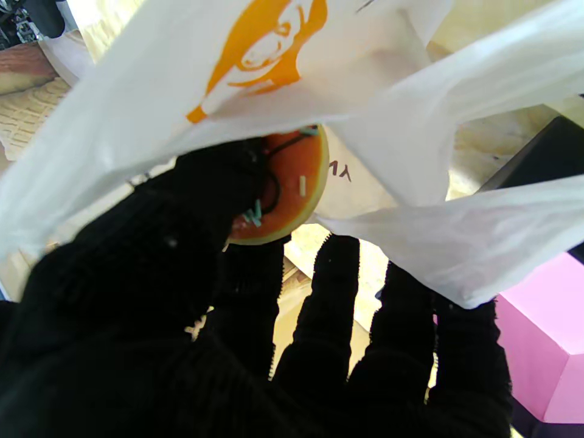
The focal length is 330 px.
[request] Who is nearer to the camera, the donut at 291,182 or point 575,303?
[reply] the donut at 291,182
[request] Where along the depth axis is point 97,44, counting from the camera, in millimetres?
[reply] approx. 570 millimetres
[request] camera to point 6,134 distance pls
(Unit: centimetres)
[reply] approx. 63.0 centimetres
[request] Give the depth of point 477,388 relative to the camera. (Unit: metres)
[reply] approx. 0.097 metres
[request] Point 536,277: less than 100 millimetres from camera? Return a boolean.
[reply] false
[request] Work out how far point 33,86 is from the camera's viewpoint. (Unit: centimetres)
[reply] approx. 75.0 centimetres
